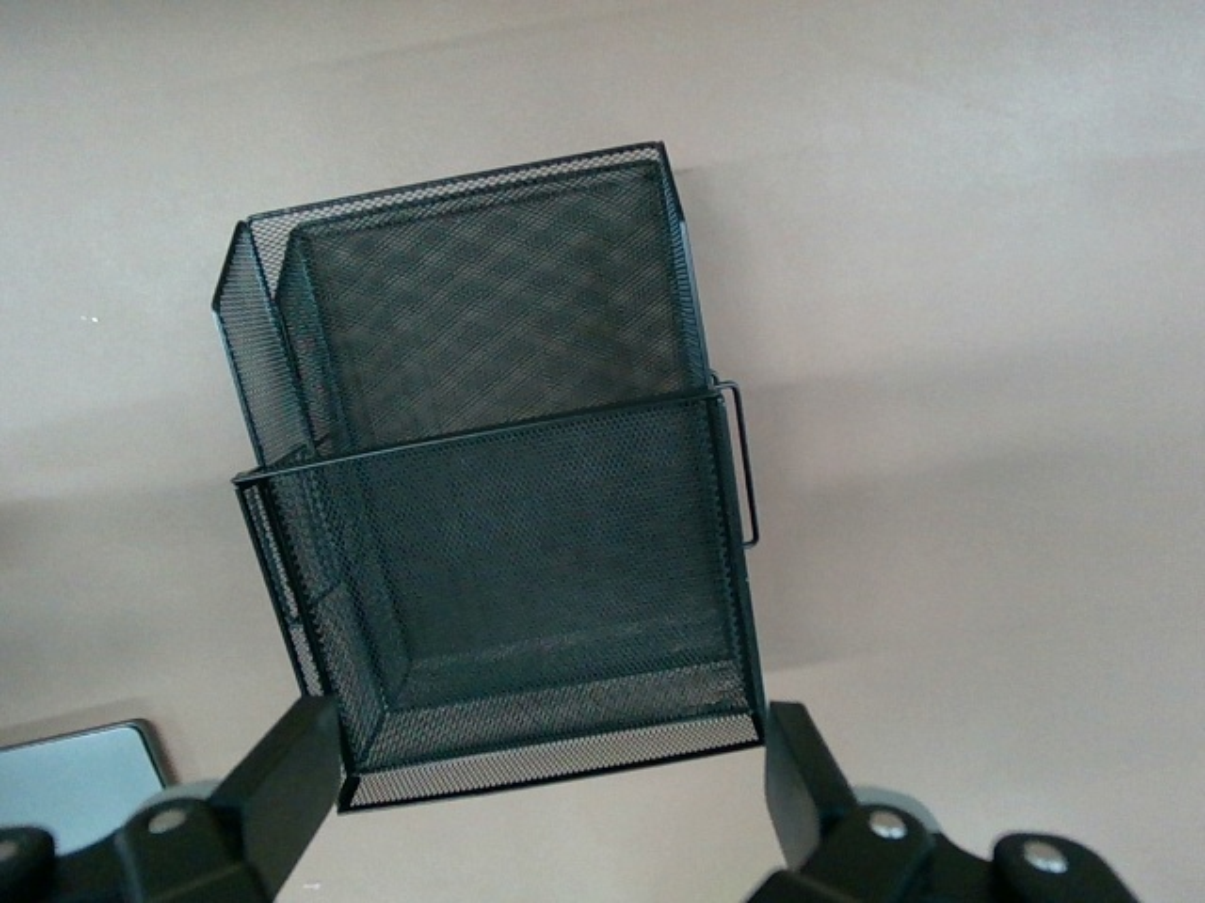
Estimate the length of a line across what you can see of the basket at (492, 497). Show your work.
Actual size: about 25.3 cm
Edges: (249, 526), (730, 438)
Apparent size = sqrt((730 - 249)^2 + (526 - 438)^2) = 489 px
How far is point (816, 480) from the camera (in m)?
0.523
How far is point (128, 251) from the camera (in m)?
0.481
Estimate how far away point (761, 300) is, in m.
0.494
